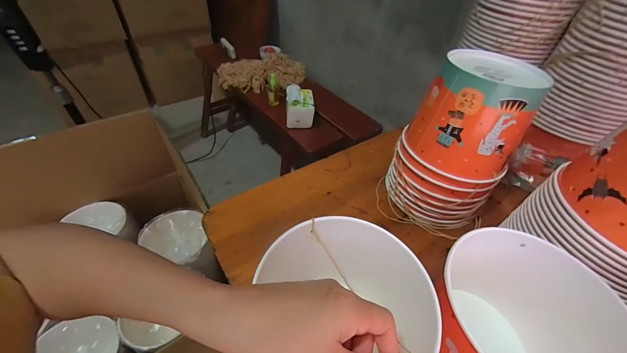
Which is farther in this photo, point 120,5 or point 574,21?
point 120,5

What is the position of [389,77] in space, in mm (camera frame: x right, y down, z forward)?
(312, -406, 1105)

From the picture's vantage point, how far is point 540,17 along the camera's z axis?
1.403 feet

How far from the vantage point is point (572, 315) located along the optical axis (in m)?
0.280

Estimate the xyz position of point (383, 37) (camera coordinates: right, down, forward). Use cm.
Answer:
(27.0, -53.9, 104.3)

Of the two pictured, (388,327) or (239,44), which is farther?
(239,44)

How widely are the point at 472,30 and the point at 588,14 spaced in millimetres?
158

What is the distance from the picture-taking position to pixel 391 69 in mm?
1084

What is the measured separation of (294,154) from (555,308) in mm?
765

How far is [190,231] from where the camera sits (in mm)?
676

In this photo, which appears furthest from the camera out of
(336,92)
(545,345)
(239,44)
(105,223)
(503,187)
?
(239,44)

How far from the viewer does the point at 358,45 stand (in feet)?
3.685

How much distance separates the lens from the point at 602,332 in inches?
10.21

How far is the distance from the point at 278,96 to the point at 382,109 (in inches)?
18.01

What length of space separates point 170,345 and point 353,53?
1.152 metres

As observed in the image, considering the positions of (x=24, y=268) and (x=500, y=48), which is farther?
(x=500, y=48)

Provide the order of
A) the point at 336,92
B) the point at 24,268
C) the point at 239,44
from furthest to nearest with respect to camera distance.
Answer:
the point at 239,44
the point at 336,92
the point at 24,268

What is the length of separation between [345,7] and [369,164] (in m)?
0.870

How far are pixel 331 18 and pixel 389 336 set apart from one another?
51.15 inches

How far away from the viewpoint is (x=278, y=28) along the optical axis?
155.7 centimetres

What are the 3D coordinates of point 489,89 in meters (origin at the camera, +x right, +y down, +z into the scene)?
(0.222, -0.110, 0.340)

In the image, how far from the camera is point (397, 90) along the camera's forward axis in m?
1.110

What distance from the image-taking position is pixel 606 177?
26.9 centimetres
